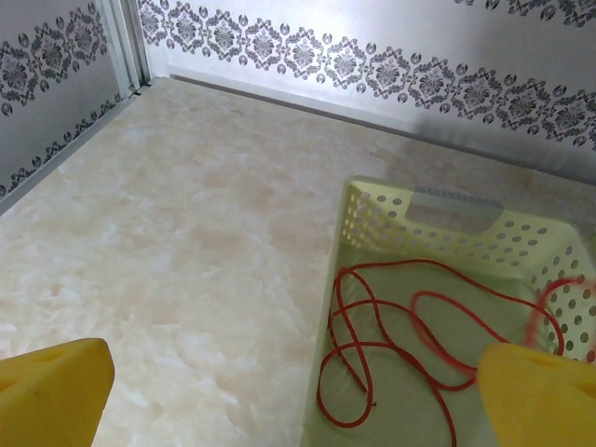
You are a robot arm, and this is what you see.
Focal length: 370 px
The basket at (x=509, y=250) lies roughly 33.1cm from the fingertips.
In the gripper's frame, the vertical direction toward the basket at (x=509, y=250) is down.
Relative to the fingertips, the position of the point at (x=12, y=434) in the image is lower.
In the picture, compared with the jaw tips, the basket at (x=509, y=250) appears higher.
